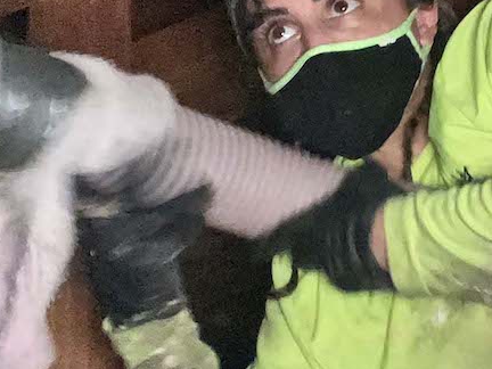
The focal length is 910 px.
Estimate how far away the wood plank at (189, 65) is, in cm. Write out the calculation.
Edge pixels: (180, 21), (233, 121)
Real span ≈ 17.1 cm
Apparent span = sqrt((233 - 180)^2 + (121 - 21)^2) = 113 px
Depth = focal length * real span / apparent span = 910 * 17.1 / 113 = 137.7 cm
